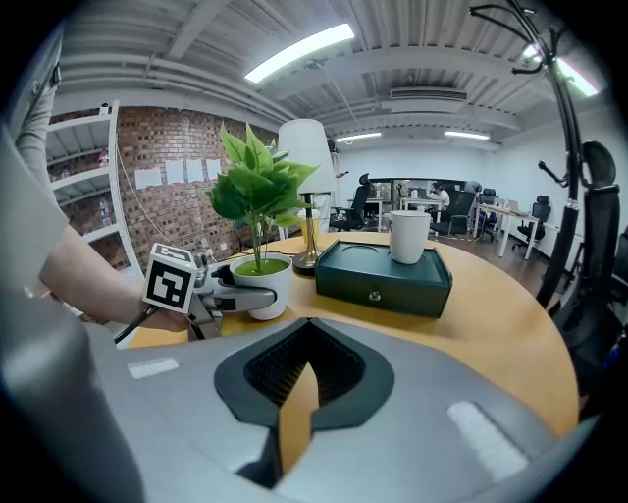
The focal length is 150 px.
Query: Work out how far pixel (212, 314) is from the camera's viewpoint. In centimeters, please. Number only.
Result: 17.7
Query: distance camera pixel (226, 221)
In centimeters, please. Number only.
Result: 205.1
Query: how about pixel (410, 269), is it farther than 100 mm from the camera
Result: Yep
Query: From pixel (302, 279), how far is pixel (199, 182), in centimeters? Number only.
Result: 211.2
